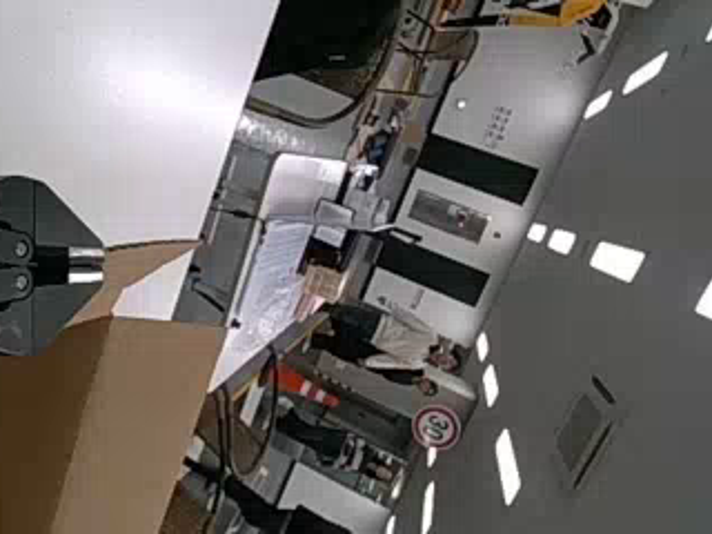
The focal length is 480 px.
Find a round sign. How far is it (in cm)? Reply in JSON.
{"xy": [439, 428], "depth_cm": 467.3}
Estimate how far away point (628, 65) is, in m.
7.365
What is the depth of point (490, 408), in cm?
669.2
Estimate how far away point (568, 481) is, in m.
3.607
